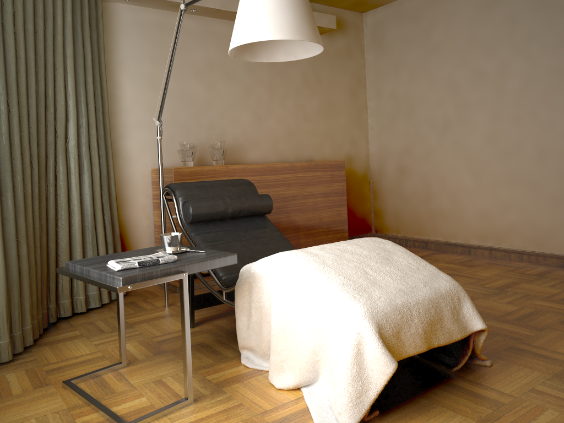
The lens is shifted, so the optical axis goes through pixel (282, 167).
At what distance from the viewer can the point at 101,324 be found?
2.83 metres

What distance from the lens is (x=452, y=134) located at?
444 cm

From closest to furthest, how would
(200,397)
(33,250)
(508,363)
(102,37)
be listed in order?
1. (200,397)
2. (508,363)
3. (33,250)
4. (102,37)

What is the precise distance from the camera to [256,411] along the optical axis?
1745 mm

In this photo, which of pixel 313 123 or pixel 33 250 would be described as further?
pixel 313 123

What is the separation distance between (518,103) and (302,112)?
6.20ft

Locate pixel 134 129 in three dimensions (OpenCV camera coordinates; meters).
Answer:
(-1.14, -0.30, 3.75)

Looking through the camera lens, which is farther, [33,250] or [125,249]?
[125,249]

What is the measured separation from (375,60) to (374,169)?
1157 mm

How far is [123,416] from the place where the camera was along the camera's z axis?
1.75m

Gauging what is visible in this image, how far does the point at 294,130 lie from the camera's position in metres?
4.67

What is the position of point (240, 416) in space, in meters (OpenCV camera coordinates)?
(-0.14, 0.88, 1.72)

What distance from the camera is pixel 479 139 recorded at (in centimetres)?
422

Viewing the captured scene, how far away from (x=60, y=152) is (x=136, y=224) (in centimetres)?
99

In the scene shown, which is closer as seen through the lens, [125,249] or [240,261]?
[240,261]

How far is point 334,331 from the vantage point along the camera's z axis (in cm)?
172

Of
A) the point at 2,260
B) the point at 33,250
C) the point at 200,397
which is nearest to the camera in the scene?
the point at 200,397

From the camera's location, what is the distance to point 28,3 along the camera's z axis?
264 cm

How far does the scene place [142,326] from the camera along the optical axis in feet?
9.03

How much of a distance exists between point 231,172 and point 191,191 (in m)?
0.85

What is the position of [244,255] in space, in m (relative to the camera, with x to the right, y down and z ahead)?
(-0.21, 0.48, 2.66)

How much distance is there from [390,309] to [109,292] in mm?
2227

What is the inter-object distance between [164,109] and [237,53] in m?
1.68
